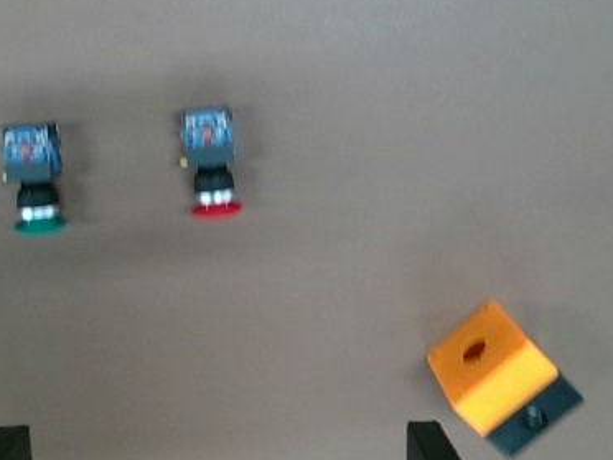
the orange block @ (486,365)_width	71 mm
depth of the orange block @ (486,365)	456 mm
